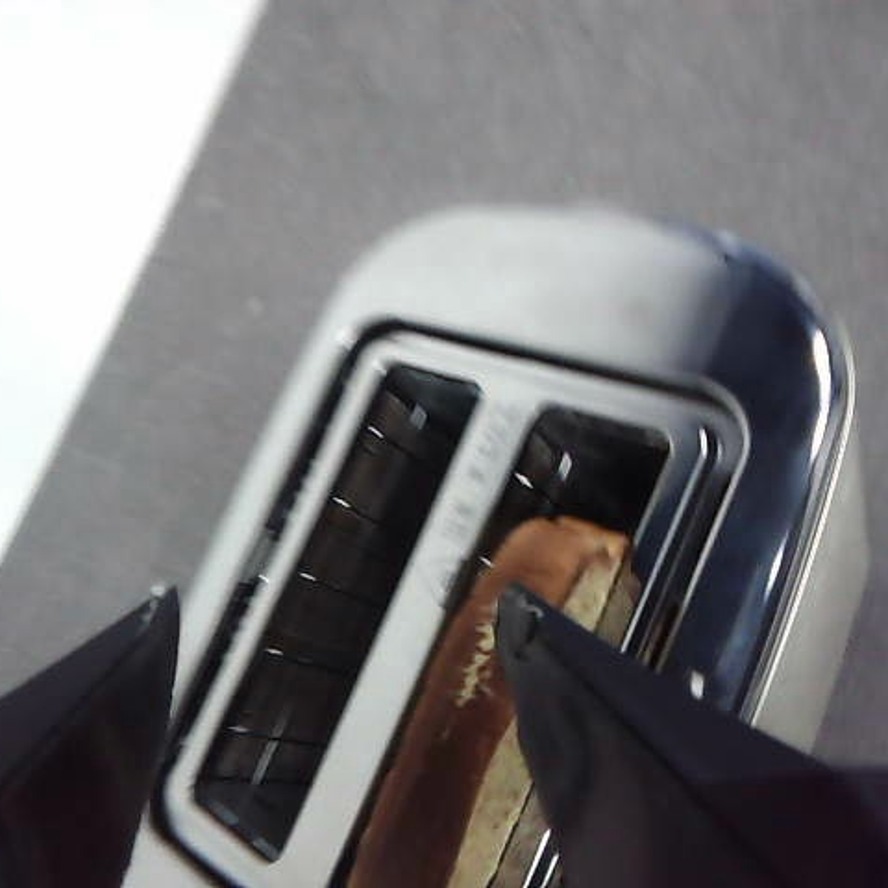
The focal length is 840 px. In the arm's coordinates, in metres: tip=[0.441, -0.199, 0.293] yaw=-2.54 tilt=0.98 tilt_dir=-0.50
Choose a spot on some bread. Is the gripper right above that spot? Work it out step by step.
Bread: pixel (478, 739)
Spot straight below the gripper: (482, 694)
Offset right in the picture: about -0.003 m
Offset up in the picture: about -0.008 m
Picture right, in the arm's axes = (cos(yaw), sin(yaw)) = (cos(-2.54), sin(-2.54)) = (-0.824, -0.566)
Picture up, in the arm's axes = (-sin(yaw), cos(yaw)) = (0.566, -0.824)
Move = offset right * picture right + offset up * picture up = -0.003 * (-0.824, -0.566) + (-0.008) * (0.566, -0.824) = (-0.002, 0.008) m
Target = tip + move = (0.441, -0.199) + (-0.002, 0.008) = (0.439, -0.191) m
Length of the move = sqrt((-0.002)^2 + 0.008^2) = 0.008 m
Lined up (within 0.02 m)? 0.008 < 0.02, so yes
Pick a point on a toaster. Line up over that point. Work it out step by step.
Toaster: pixel (770, 391)
Spot straight below the gripper: (482, 694)
Offset right in the picture: about 0.055 m
Offset up in the picture: about 0.071 m
Picture right, in the arm's axes = (cos(yaw), sin(yaw)) = (cos(-2.54), sin(-2.54)) = (-0.824, -0.566)
Picture up, in the arm's axes = (-sin(yaw), cos(yaw)) = (0.566, -0.824)
Move = offset right * picture right + offset up * picture up = 0.055 * (-0.824, -0.566) + 0.071 * (0.566, -0.824) = (-0.005, -0.090) m
Target = tip + move = (0.441, -0.199) + (-0.005, -0.090) = (0.436, -0.289) m
Length of the move = sqrt((-0.005)^2 + (-0.090)^2) = 0.090 m
Lined up before moving (within 0.02 m)? 0.090 >= 0.02, so no
